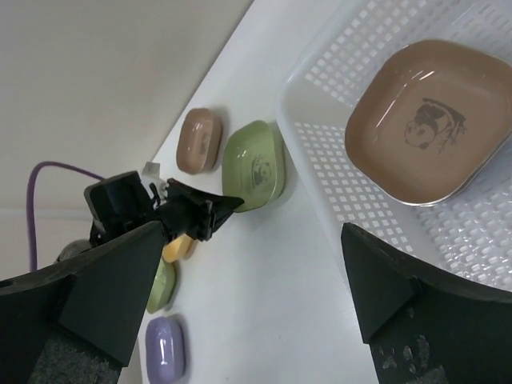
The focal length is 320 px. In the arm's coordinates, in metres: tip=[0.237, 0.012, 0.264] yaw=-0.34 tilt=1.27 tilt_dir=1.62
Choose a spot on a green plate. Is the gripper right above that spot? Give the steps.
Green plate: at (253, 160)
Spot straight below the gripper: (454, 244)
Offset right in the picture ≈ -0.307 m
Offset up in the picture ≈ 0.157 m
Picture right, in the arm's axes = (cos(yaw), sin(yaw)) = (cos(-0.34), sin(-0.34)) = (0.943, -0.333)
Picture up, in the arm's axes = (-sin(yaw), cos(yaw)) = (0.333, 0.943)
Move = offset right · picture right + offset up · picture up = -0.307 · (0.943, -0.333) + 0.157 · (0.333, 0.943) = (-0.237, 0.250) m
New position = tip + move = (0.237, 0.012) + (-0.237, 0.250) = (0.000, 0.262) m
Length of the move = √((-0.237)² + 0.250²) = 0.344 m
Lined up (within 0.02 m)? 0.344 ≥ 0.02, so no
